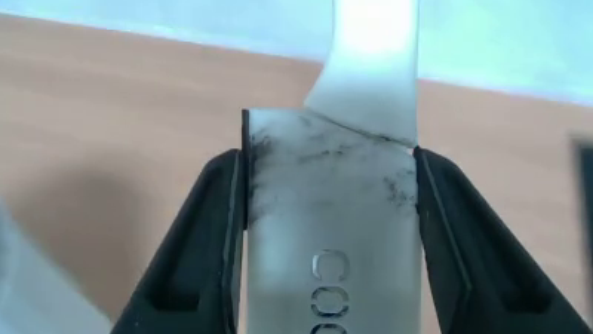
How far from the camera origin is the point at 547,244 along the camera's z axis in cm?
44.3

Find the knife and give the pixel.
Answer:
(332, 253)

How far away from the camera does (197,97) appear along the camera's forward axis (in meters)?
0.608

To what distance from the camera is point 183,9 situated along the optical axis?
589 millimetres

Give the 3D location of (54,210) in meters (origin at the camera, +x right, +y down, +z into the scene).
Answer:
(-0.248, 0.044, 0.492)

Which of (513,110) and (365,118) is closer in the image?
(365,118)

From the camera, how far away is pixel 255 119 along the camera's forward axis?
130mm

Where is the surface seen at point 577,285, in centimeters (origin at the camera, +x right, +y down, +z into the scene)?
(24.2, 10.3, 41.7)

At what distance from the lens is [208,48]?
61.8cm

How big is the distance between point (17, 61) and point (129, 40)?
17.1 cm

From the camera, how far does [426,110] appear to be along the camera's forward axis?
0.551 metres

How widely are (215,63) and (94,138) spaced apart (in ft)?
0.575

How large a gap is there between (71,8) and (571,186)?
635 mm

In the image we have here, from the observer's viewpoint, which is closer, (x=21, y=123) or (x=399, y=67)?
(x=399, y=67)

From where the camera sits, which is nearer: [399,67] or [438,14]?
[399,67]

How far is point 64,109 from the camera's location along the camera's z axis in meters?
0.601

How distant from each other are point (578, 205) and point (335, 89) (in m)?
0.435

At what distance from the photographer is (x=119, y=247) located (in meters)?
0.458
